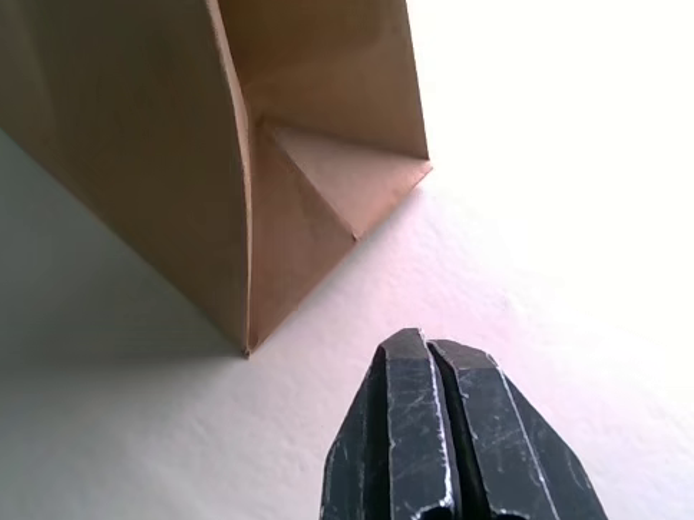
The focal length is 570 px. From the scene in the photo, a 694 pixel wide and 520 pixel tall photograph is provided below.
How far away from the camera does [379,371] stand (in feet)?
0.26

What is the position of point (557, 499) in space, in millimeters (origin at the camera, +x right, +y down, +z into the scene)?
(23, 26, 59)

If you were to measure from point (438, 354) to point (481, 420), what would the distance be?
0.054 ft

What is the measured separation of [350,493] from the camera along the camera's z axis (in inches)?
2.42

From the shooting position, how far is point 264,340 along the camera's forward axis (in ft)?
0.54

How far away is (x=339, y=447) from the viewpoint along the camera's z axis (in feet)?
0.22

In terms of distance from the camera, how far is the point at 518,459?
0.06 m

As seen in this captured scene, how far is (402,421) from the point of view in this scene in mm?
67

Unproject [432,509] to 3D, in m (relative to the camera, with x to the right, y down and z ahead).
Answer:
(0.009, 0.026, 0.057)

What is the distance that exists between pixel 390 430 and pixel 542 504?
19 mm

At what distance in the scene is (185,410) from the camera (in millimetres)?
156

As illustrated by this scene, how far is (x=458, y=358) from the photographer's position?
7.8 centimetres

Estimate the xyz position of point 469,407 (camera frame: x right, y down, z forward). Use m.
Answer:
(0.015, 0.018, 0.068)

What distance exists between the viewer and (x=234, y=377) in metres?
0.16
